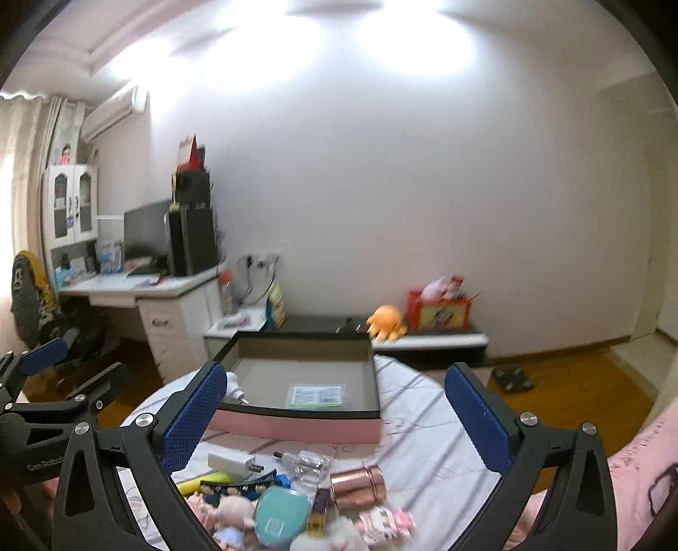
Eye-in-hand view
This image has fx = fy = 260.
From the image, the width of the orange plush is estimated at 16.6 centimetres.
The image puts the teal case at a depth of 18.9 centimetres.
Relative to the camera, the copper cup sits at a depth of 20.4 centimetres.
